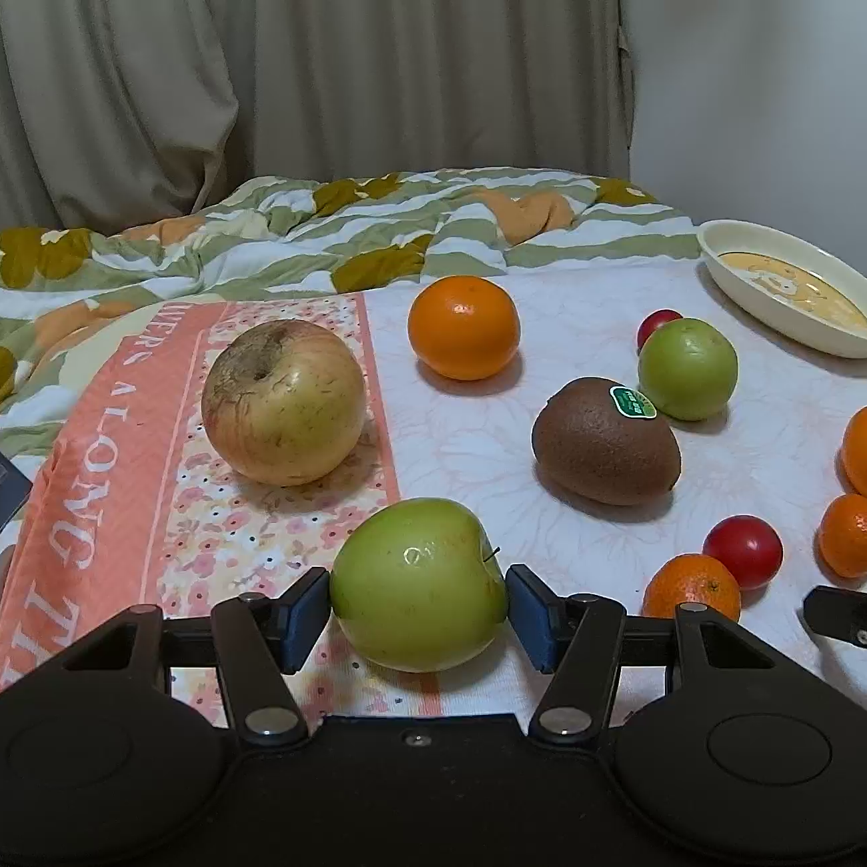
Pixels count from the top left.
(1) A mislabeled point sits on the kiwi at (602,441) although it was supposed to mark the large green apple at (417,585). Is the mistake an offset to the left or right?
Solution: right
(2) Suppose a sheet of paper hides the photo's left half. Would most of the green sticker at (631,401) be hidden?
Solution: no
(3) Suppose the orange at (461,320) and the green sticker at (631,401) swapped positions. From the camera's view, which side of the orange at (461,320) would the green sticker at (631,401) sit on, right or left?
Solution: left
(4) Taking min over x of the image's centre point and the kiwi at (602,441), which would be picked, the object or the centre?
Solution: the centre
